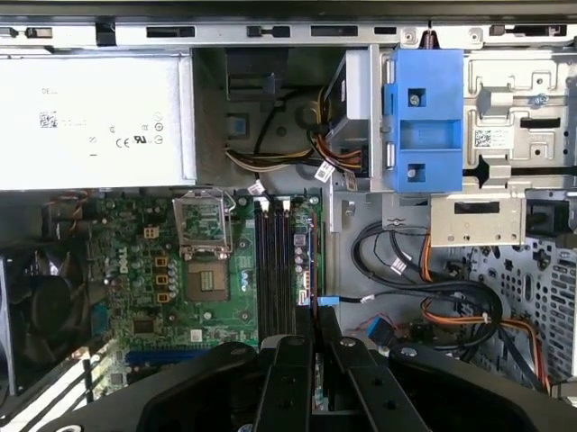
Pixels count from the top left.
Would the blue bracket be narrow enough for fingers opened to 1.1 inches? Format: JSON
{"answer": false}
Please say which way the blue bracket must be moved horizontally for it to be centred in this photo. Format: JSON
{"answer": "left"}
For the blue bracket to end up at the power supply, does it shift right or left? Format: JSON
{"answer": "left"}
